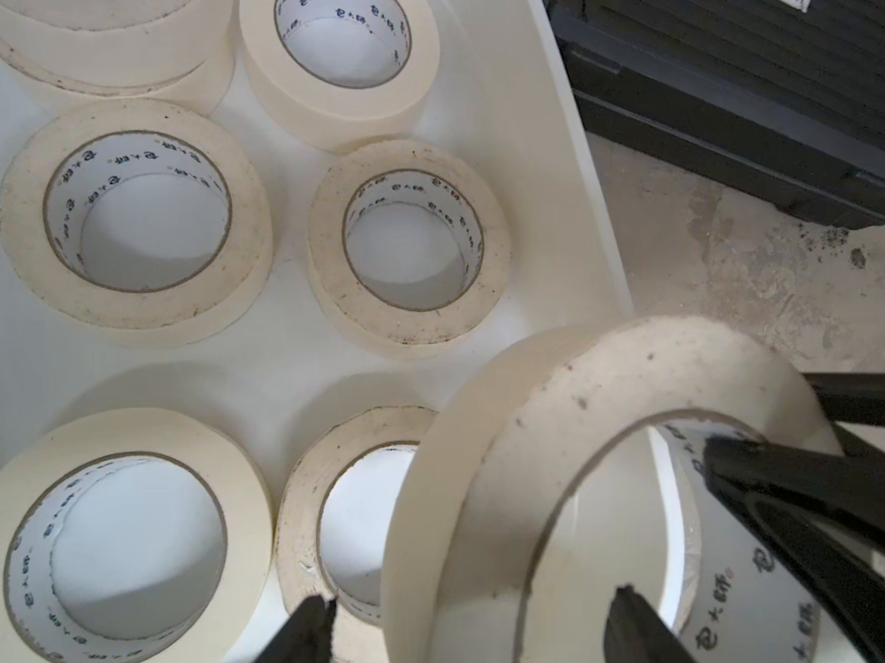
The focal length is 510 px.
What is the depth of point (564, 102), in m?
0.275
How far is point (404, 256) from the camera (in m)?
0.322
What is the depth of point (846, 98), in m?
0.374
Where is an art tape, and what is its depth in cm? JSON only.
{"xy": [112, 142], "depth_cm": 25.7}
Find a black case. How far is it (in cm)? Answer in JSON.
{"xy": [761, 94], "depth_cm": 34.8}
